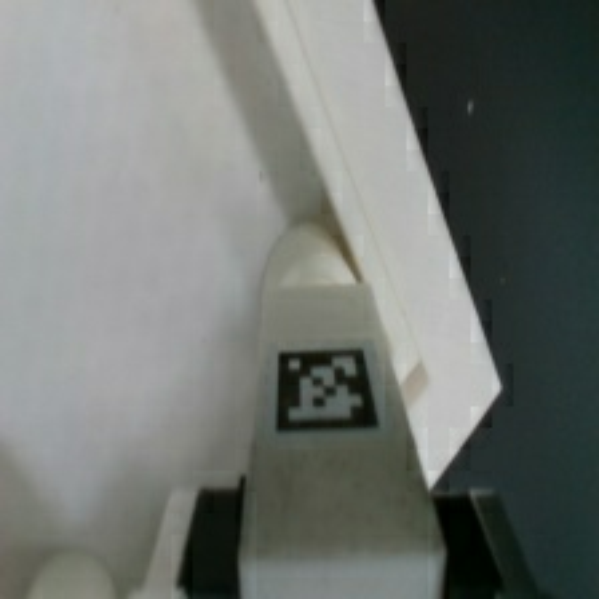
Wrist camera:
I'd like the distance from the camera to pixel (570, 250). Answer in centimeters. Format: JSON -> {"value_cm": 17.7}
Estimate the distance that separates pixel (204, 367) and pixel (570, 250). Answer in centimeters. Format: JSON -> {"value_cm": 15.2}
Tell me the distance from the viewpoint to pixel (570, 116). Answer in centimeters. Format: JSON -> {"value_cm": 16.7}
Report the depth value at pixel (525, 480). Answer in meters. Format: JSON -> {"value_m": 0.192}
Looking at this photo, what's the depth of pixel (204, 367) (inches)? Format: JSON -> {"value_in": 6.1}
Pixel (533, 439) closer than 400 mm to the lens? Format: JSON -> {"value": true}
